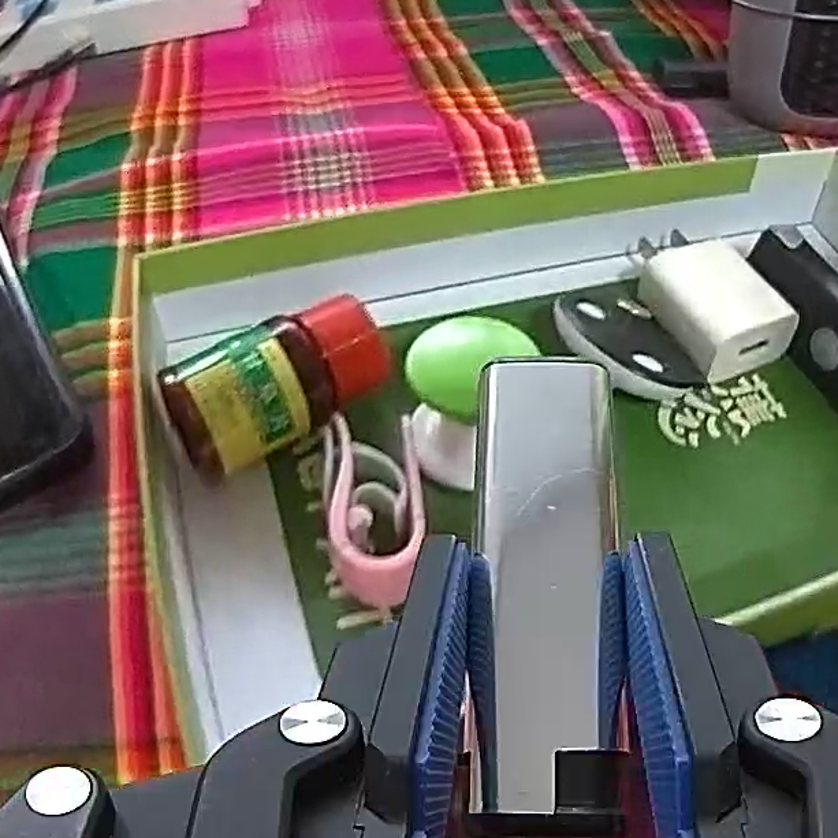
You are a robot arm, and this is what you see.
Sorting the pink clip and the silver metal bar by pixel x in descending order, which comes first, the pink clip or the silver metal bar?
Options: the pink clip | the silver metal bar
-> the silver metal bar
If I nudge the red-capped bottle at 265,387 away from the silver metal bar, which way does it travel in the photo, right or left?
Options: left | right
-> left
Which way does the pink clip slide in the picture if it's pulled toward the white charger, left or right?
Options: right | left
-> right
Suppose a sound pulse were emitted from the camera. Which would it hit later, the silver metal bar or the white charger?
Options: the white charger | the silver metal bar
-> the white charger
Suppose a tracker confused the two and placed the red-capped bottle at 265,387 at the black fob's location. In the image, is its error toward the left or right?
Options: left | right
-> right
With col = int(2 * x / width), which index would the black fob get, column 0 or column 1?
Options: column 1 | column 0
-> column 1
